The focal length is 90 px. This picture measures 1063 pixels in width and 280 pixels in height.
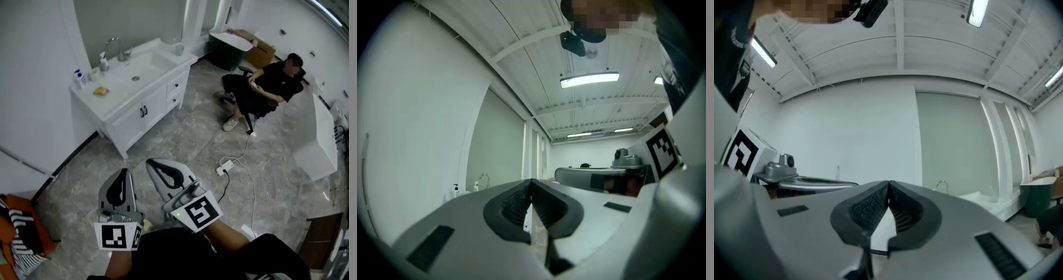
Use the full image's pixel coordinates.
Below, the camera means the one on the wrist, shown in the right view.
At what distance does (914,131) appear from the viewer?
1.13 m

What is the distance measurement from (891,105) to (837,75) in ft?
4.00

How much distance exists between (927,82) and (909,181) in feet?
5.47

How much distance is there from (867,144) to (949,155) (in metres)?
1.15

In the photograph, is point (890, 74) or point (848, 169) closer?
point (848, 169)

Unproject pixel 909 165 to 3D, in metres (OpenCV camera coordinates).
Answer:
(0.242, 0.305, 1.032)

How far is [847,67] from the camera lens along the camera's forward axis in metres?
1.26

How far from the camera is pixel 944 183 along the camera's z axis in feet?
3.49

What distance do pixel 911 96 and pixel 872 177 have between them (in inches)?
55.62

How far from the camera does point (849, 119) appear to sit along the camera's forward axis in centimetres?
132.6

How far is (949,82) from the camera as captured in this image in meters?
1.42

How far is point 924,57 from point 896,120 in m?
1.26

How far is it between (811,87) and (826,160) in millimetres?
1541

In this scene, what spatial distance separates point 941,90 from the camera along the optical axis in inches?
56.09

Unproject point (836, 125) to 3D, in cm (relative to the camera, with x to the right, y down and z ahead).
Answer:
(-82.2, -21.7, 133.7)

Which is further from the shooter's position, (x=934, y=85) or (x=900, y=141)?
(x=934, y=85)

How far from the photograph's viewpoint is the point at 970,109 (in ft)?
4.14

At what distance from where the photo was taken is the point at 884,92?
4.487 feet

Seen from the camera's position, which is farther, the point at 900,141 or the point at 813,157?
the point at 813,157

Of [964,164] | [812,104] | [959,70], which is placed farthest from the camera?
[812,104]

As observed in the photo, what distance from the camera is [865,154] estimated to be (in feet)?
3.77

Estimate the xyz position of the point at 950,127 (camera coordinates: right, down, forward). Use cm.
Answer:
(96.3, -18.4, 124.6)

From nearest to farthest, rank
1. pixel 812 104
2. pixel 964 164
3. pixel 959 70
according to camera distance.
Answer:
pixel 964 164, pixel 959 70, pixel 812 104
